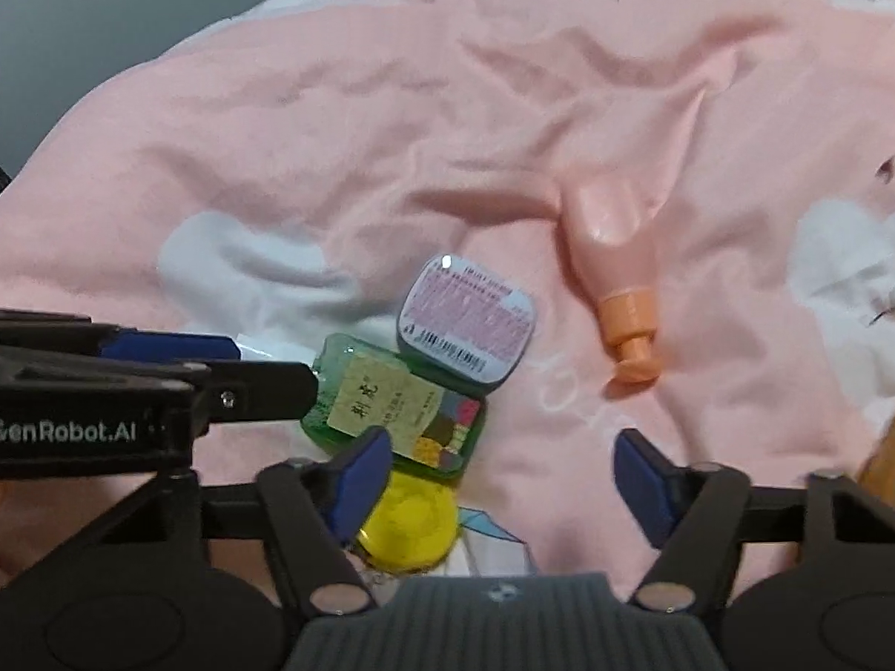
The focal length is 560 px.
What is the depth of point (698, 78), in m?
0.326
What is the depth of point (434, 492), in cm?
25.2
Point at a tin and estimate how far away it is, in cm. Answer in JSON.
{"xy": [469, 319], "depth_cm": 25.4}
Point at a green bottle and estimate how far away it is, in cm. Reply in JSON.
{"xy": [365, 394], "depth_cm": 23.6}
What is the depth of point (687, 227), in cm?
27.4
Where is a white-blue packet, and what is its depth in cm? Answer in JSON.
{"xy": [499, 538], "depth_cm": 24.0}
